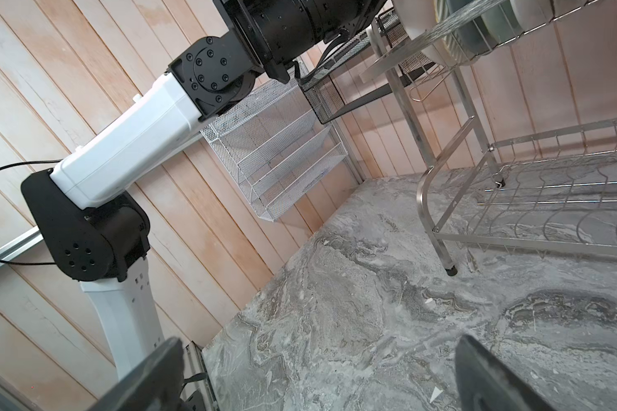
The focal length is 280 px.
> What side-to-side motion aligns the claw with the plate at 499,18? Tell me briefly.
It comes to 168 millimetres to the right.
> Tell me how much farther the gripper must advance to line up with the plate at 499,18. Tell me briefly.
246 millimetres more.
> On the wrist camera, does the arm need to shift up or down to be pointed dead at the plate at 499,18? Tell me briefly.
It's up.
